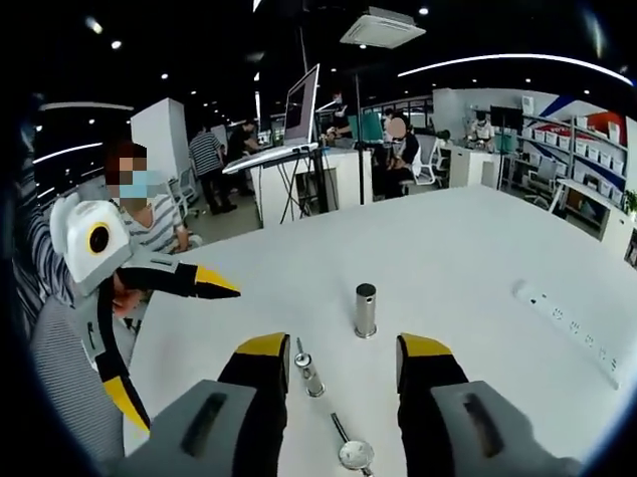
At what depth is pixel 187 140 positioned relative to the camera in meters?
3.611

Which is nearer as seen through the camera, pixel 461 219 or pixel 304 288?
pixel 304 288

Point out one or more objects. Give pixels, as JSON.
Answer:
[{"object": "white power strip", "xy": [570, 317]}]

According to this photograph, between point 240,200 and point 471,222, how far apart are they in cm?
379.1

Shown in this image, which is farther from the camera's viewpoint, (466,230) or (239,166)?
(239,166)

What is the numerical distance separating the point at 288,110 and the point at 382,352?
2.786ft

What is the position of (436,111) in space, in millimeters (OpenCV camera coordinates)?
(3150, -3505, 4421)

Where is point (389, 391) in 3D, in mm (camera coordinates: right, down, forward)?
(64, 143, 154)

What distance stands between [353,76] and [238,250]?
1.619m

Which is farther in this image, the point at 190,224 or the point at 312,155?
the point at 190,224

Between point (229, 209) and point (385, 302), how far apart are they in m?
3.442

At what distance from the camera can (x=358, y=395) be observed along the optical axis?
157 millimetres

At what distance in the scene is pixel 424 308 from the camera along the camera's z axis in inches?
9.38

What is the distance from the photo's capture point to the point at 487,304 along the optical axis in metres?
0.214

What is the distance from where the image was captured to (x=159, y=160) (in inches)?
109.83

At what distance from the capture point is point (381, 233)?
1.419ft

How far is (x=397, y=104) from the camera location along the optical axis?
14.917 feet

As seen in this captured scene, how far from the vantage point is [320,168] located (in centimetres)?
77.1
